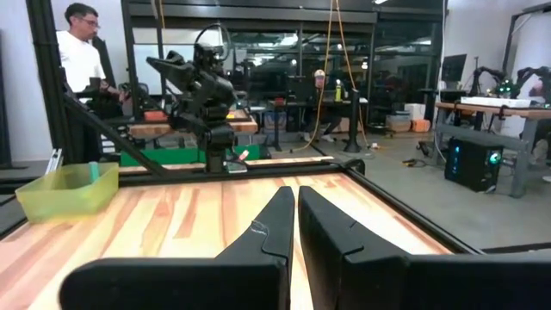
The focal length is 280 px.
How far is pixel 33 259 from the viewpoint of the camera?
0.420 metres

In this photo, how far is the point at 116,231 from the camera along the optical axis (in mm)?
502

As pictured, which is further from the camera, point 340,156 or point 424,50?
point 424,50

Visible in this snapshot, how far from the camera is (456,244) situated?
0.430 metres

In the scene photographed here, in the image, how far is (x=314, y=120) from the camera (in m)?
4.886

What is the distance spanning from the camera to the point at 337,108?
486.4cm

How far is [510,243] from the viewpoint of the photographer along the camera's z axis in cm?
195.9

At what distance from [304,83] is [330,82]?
859 mm

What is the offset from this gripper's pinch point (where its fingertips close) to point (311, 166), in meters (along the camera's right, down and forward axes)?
(0.103, 0.024, 0.752)

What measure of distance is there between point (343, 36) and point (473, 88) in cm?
243.9

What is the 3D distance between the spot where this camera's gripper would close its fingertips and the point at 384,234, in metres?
0.439

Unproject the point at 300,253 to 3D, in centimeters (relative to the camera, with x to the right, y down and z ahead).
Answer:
(4.1, 15.8, 43.7)

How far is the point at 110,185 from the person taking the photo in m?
0.640

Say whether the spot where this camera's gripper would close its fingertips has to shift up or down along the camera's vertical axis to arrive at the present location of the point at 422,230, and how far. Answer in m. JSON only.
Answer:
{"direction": "down", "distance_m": 0.121}

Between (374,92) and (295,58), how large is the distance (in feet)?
5.464

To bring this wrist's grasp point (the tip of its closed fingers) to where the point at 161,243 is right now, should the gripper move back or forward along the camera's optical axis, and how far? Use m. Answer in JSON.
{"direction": "forward", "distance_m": 0.355}

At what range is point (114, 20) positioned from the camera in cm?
350.9

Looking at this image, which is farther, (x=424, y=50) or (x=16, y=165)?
(x=424, y=50)

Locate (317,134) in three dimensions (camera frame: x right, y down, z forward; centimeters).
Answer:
(76.9, -32.0, 500.5)

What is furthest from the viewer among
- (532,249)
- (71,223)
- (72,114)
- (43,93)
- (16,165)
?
(16,165)

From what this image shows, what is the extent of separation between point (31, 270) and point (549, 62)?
464.6 cm

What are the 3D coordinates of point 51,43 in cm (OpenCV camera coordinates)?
(-49.3, -24.1, 61.3)

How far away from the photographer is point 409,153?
4.400 m

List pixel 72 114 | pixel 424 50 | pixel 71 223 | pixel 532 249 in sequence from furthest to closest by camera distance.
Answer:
pixel 424 50 > pixel 532 249 > pixel 72 114 > pixel 71 223

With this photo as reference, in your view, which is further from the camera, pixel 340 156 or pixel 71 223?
pixel 340 156

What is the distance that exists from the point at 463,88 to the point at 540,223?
2398mm

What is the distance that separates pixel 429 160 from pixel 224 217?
4.137 metres
